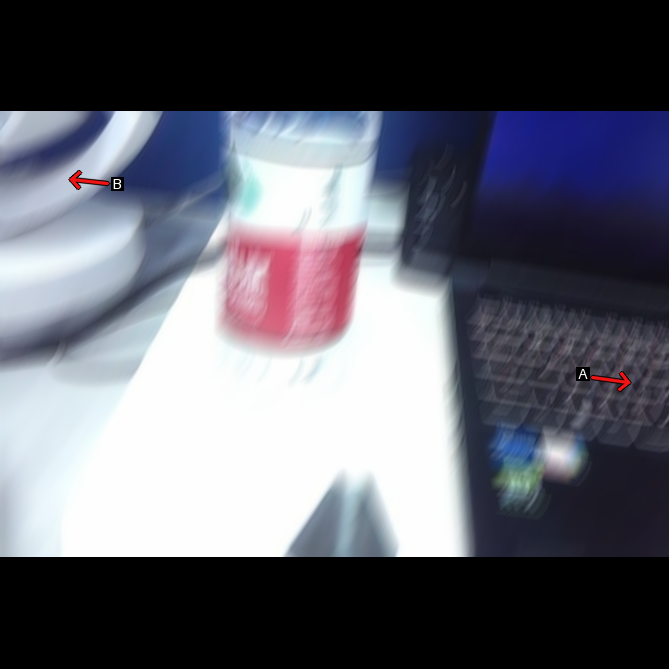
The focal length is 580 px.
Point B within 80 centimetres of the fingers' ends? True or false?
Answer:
true
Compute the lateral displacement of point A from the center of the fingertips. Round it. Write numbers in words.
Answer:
thirteen centimetres to the right
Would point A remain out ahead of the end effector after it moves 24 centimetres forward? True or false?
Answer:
false
